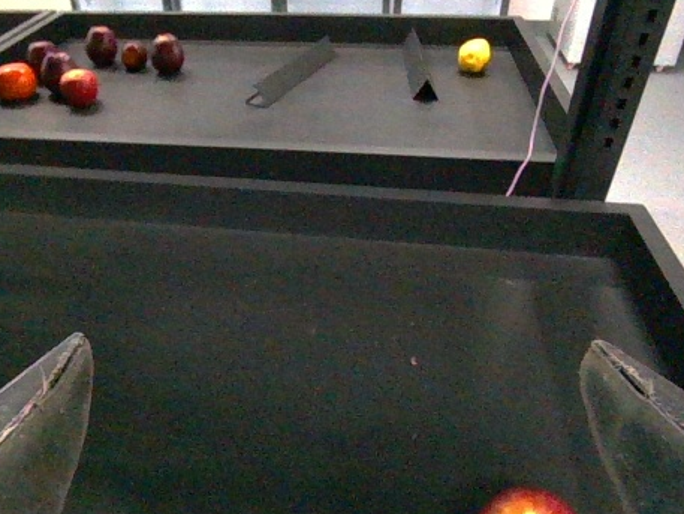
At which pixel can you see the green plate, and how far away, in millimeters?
not in this picture
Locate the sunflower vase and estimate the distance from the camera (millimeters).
not in this picture
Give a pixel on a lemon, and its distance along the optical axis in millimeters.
(476, 53), 1349 mm
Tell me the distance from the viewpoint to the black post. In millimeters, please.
701
